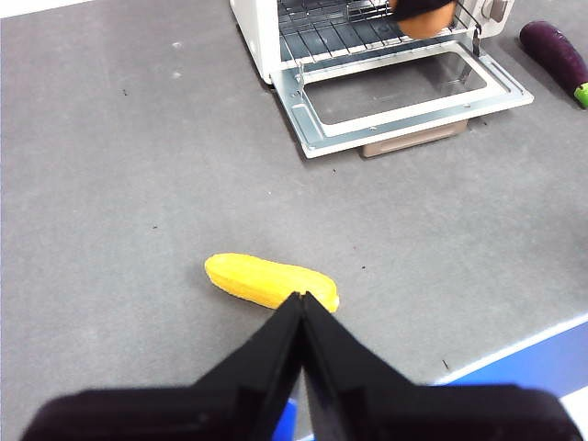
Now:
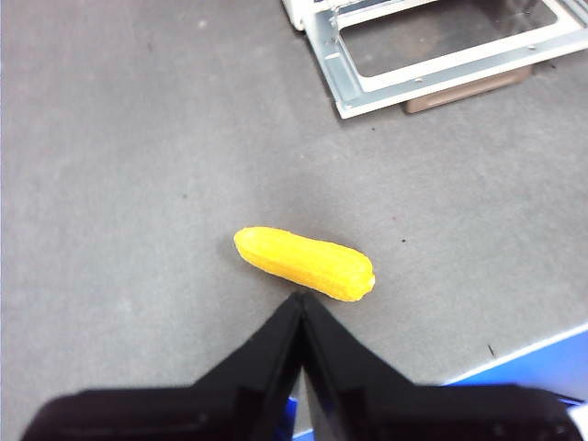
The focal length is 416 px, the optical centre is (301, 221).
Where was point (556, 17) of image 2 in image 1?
[485, 83]
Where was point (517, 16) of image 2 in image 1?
[454, 82]
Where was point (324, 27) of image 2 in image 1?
[291, 82]
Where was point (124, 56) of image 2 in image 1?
[99, 99]
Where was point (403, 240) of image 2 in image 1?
[363, 267]
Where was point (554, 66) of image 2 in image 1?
[486, 123]
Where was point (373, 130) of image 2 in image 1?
[334, 171]
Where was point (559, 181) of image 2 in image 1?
[494, 217]
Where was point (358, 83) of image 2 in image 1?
[321, 129]
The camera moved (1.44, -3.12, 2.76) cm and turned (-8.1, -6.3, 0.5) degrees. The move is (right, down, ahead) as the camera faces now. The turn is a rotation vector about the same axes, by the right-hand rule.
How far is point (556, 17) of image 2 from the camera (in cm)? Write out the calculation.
Match in image 1: (485, 83)
Lens distortion: small
Without the rotation = (485, 83) rotated by (8.1, 6.3, -0.5) degrees = (555, 1)
Parallax in y = 1 - 17 = -16 px
Pixels from centre = 1 - 221 = -220 px
Depth = (focal length * move down - pixels from centre * move ahead) / parallax = (416 * (-3.12) - (-220) * 2.76) / (-16) = (-1297.92 - (-607.2)) / (-16) = -690.72 / (-16) = 43.2 cm
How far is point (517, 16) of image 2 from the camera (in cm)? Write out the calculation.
Match in image 1: (454, 82)
Lens distortion: small
Without the rotation = (454, 82) rotated by (8.1, 6.3, -0.5) degrees = (518, 2)
Parallax in y = 2 - 16 = -14 px
Pixels from centre = 2 - 221 = -219 px
Depth = (focal length * move down - pixels from centre * move ahead) / parallax = (416 * (-3.12) - (-219) * 2.76) / (-14) = (-1297.92 - (-604.44)) / (-14) = -693.48 / (-14) = 49.5 cm
